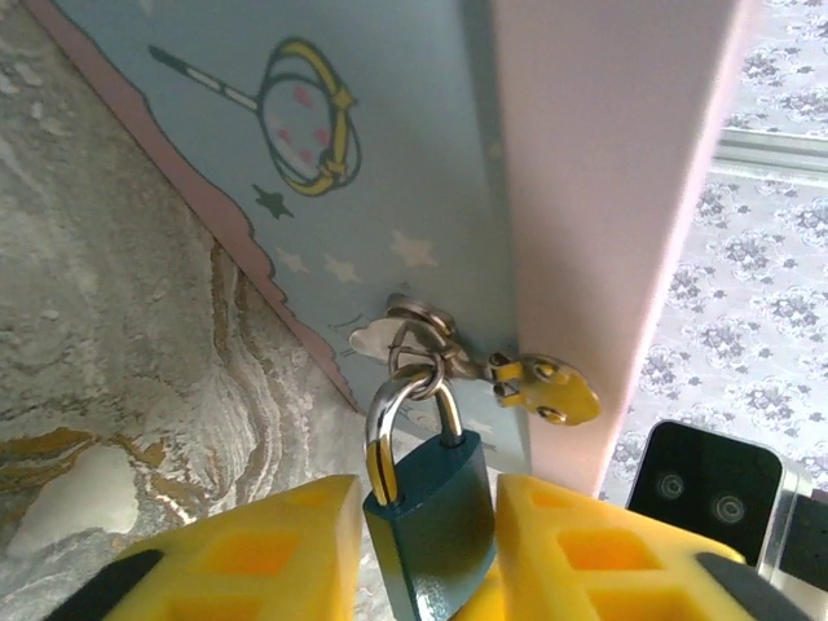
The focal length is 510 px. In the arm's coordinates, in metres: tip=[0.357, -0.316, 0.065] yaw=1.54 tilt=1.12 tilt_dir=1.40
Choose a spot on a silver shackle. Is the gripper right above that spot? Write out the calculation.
Silver shackle: pixel (412, 378)
Where the gripper would land: (427, 502)
Gap right in the image ≈ 0.004 m
Gap up in the image ≈ 0.024 m
Image right, in the arm's axes = (cos(yaw), sin(yaw)) = (cos(1.54), sin(1.54)) = (0.031, 1.000)
Image up, in the arm's axes = (-sin(yaw), cos(yaw)) = (-1.000, 0.031)
Move = gap right × image right + gap up × image up = 0.004 × (0.031, 1.000) + 0.024 × (-1.000, 0.031) = (-0.024, 0.005) m
Target = tip + move = (0.357, -0.316) + (-0.024, 0.005) = (0.333, -0.311) m
Length of the move = √((-0.024)² + 0.005²) = 0.025 m
Lined up (within 0.02 m)? 0.025 ≥ 0.02, so no
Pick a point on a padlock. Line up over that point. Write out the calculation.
Padlock: pixel (430, 514)
Where the gripper would land: (427, 502)
Gap right in the image ≈ -0.007 m
Gap up in the image ≈ 0.007 m, ignoring height (the point only appears below the landing spot because of the viewpoint)
Image right, in the arm's axes = (cos(yaw), sin(yaw)) = (cos(1.54), sin(1.54)) = (0.031, 1.000)
Image up, in the arm's axes = (-sin(yaw), cos(yaw)) = (-1.000, 0.031)
Move = gap right × image right + gap up × image up = -0.007 × (0.031, 1.000) + 0.007 × (-1.000, 0.031) = (-0.007, -0.007) m
Target = tip + move = (0.357, -0.316) + (-0.007, -0.007) = (0.350, -0.323) m
Length of the move = √((-0.007)² + (-0.007)²) = 0.010 m
Lined up before moving (within 0.02 m)? 0.010 < 0.02, so yes
